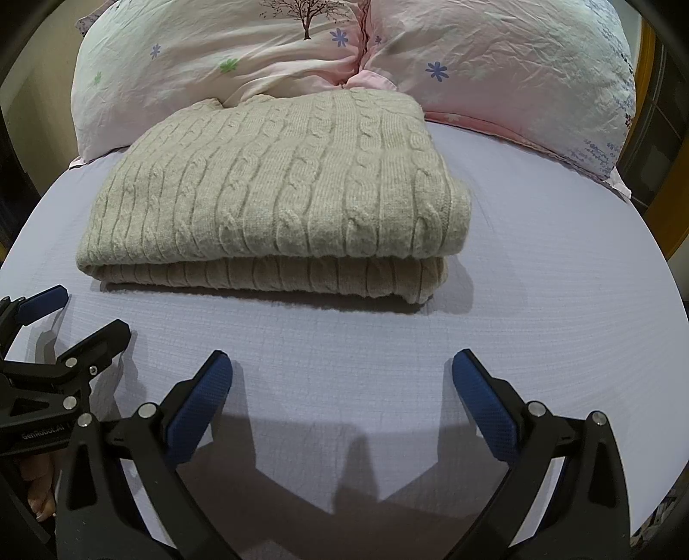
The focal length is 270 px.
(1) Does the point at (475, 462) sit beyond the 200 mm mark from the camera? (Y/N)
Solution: N.
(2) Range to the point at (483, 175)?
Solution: 198 mm.
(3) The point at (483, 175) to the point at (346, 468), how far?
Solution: 237 mm.
